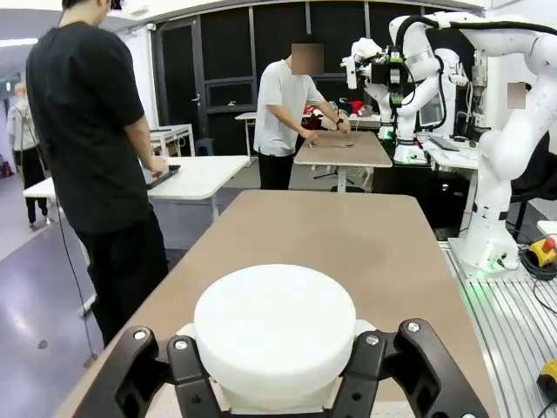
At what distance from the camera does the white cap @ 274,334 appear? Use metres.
0.09

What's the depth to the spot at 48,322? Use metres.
1.61

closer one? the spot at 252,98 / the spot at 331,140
spot at 331,140

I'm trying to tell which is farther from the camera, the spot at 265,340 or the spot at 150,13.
spot at 150,13

